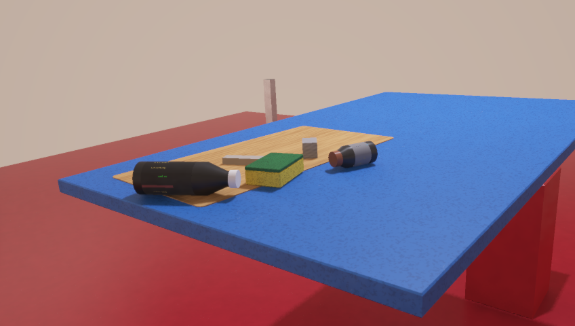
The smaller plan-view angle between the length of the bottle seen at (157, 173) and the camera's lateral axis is 11 deg.
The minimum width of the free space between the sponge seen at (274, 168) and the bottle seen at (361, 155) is 5.0 cm.
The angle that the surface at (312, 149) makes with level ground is 90 deg.
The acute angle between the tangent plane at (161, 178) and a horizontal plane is 73 deg.
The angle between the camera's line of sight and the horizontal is 15 deg.
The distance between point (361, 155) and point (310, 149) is 12.6 cm.
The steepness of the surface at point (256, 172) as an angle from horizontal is 89 deg.
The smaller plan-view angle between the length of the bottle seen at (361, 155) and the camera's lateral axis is 29 deg.
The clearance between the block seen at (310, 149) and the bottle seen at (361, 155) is 6.9 cm.
